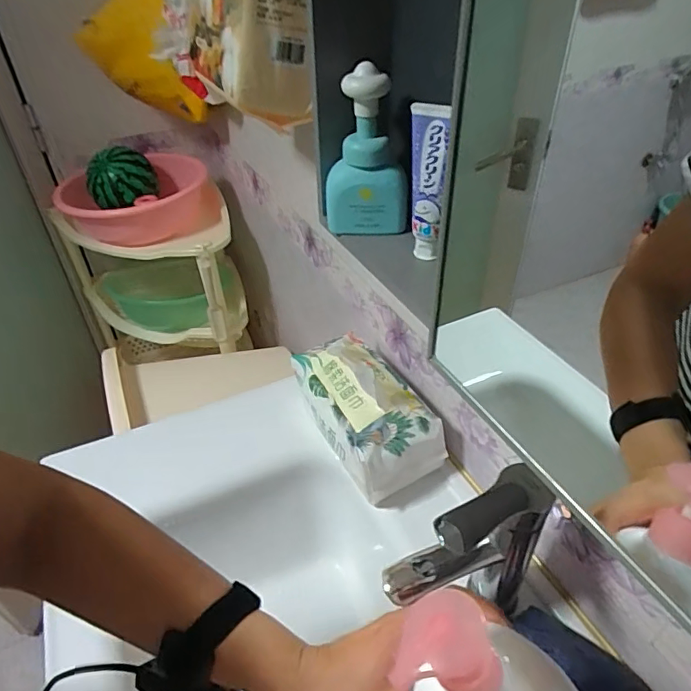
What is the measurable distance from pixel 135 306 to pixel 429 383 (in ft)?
2.764

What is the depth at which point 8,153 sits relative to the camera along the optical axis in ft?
4.156

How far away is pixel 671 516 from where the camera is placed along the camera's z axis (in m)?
0.338

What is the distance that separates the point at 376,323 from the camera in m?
0.739

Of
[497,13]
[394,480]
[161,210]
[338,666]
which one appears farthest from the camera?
[497,13]

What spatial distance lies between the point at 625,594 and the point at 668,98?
1.981 meters

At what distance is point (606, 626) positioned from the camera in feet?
1.530

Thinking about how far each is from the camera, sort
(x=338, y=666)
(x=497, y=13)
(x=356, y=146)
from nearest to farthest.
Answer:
(x=338, y=666), (x=356, y=146), (x=497, y=13)

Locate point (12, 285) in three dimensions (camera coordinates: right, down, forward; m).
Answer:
(-0.952, -0.171, 1.467)

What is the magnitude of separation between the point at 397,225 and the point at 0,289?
1.417 meters

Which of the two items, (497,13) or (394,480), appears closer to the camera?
(394,480)

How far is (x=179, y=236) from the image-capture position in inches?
46.02

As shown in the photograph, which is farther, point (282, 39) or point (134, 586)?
point (282, 39)

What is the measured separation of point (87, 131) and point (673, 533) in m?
1.551

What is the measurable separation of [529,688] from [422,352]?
402 millimetres

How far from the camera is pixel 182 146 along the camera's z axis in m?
1.292

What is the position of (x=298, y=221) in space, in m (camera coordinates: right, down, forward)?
(-0.086, -0.227, 0.941)

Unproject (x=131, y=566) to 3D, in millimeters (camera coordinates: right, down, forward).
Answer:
(-141, 146, 337)

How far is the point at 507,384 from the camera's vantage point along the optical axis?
0.774 metres

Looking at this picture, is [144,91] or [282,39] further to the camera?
[144,91]

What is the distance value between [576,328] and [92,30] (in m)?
1.675

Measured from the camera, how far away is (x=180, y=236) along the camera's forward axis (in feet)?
3.829

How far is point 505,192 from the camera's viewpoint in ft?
3.748
